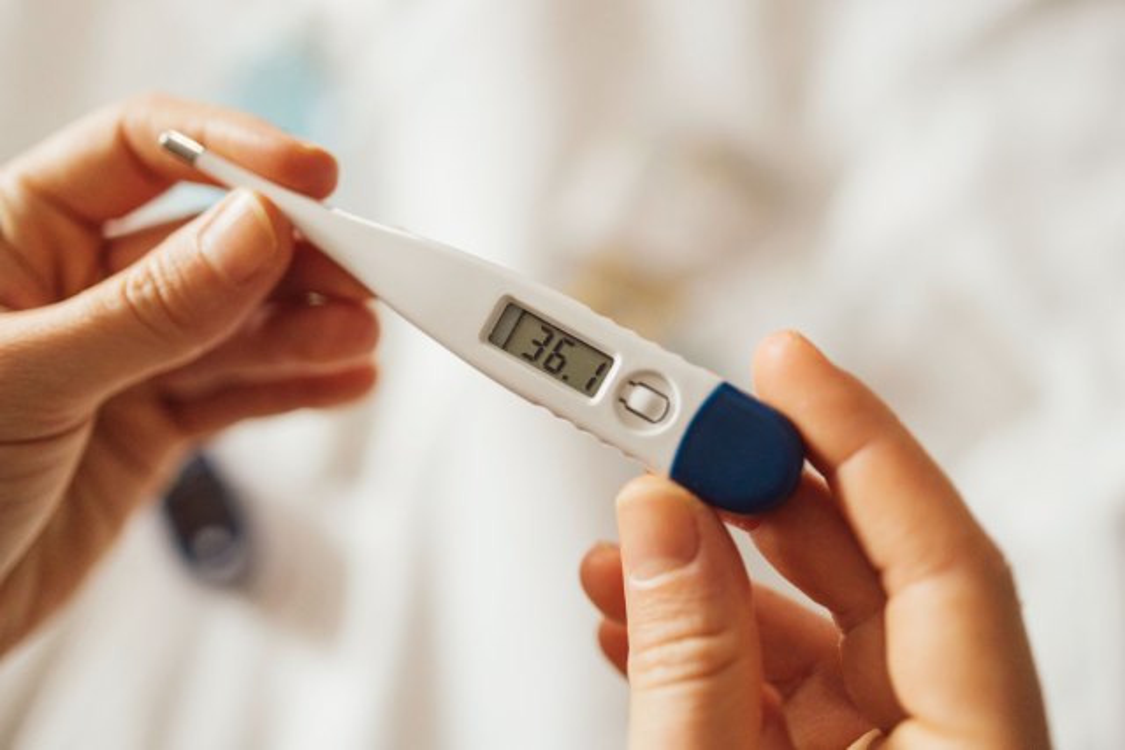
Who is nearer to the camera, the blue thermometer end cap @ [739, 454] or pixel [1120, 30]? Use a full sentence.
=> The nearer to the camera, of the blue thermometer end cap @ [739, 454] and pixel [1120, 30], is the blue thermometer end cap @ [739, 454].
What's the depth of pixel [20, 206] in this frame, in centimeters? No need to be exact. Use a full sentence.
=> The z-distance from the camera to pixel [20, 206] is 31 centimeters.
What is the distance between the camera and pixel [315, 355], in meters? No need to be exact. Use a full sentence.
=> From the lens, pixel [315, 355] is about 0.33 meters away.
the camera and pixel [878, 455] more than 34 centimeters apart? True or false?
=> false
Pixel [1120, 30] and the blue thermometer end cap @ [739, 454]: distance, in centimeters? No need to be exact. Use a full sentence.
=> Going straight from pixel [1120, 30] to the blue thermometer end cap @ [739, 454] covers 19 centimeters.
